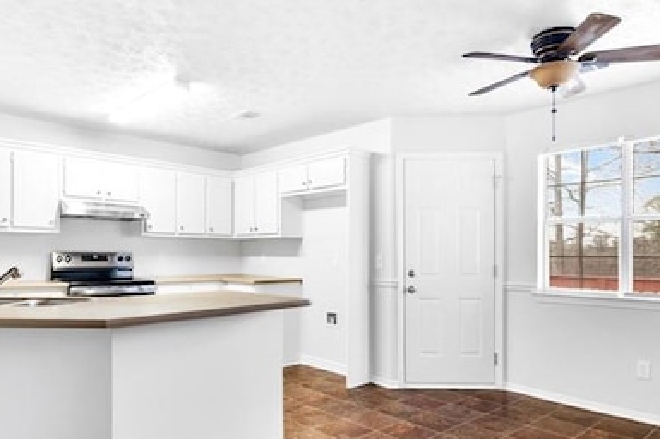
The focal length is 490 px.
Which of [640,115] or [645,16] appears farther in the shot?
[640,115]

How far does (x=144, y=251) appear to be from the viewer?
17.9 ft

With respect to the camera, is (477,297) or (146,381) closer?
(146,381)

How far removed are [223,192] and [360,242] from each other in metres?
2.11

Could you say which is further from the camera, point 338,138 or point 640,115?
point 338,138

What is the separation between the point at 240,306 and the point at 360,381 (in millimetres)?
2288

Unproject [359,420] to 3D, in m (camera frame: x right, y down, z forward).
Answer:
(0.21, 1.50, 3.55)

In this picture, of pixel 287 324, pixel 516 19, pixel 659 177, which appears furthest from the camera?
pixel 287 324

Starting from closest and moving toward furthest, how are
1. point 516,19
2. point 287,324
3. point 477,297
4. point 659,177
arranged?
point 516,19, point 659,177, point 477,297, point 287,324

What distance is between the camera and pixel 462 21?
281cm

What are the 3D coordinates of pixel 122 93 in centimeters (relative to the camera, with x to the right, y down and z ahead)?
(-165, -99, 391)

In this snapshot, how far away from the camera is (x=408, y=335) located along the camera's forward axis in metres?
4.53

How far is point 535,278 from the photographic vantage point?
430 cm

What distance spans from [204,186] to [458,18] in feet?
12.3

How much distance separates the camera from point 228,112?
14.7 ft

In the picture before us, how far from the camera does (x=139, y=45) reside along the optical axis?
9.98ft

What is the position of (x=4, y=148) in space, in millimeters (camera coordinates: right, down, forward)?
(-2917, -624, 4319)

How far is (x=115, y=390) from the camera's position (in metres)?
2.23

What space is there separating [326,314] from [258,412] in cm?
245

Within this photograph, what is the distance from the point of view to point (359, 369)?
450 cm

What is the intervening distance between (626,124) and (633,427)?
2.26 meters

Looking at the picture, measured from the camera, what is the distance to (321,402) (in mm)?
4012

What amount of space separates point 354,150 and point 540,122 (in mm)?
1622
